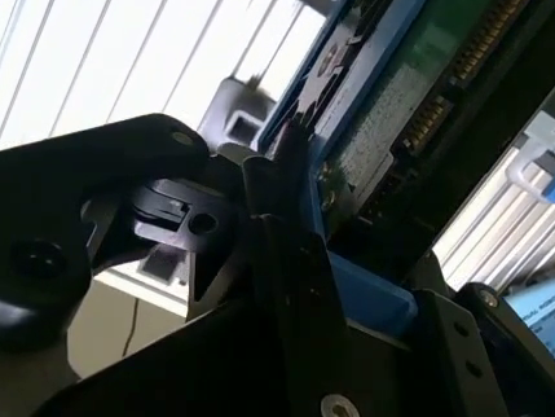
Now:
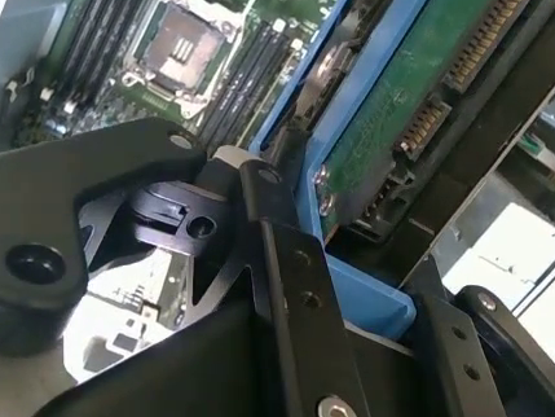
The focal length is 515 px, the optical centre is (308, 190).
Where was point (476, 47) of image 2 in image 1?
moved
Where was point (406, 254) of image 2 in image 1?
moved
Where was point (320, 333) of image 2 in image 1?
on the gripper
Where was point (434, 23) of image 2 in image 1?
moved
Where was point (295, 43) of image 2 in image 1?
out of view
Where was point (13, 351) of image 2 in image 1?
on the gripper
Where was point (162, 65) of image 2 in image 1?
out of view
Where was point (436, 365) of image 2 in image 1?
on the gripper
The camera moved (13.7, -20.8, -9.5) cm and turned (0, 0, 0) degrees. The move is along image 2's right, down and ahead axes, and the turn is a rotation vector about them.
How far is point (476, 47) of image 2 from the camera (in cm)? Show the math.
Match in image 1: it moved, so can't triangulate
Depth ≈ 10.9 cm
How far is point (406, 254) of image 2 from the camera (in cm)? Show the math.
Match in image 1: it moved, so can't triangulate
Depth ≈ 11.9 cm
